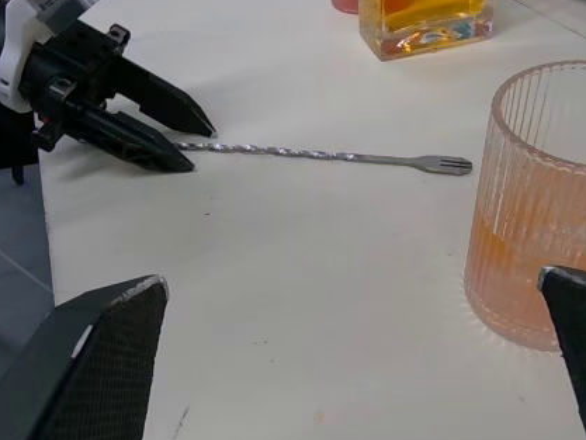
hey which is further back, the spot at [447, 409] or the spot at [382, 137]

The spot at [382, 137]

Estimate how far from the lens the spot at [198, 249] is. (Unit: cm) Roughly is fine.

Roughly 28 centimetres

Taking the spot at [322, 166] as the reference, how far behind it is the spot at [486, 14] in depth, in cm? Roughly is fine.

Roughly 8 centimetres

